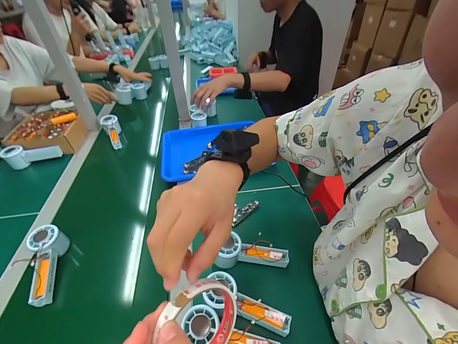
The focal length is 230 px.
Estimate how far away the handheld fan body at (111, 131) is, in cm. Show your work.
Edges: (105, 115), (122, 148)
Actual size ≈ 13.1 cm
Apparent size = √((122 - 105)² + (148 - 115)²) = 37 px
Depth = focal length · actual size / apparent size = 230 · 13.1 / 37 = 81.4 cm
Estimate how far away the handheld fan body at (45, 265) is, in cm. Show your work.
Edges: (54, 225), (29, 304)
Actual size ≈ 16.9 cm
Apparent size = √((54 - 29)² + (304 - 225)²) = 83 px
Depth = focal length · actual size / apparent size = 230 · 16.9 / 83 = 46.8 cm
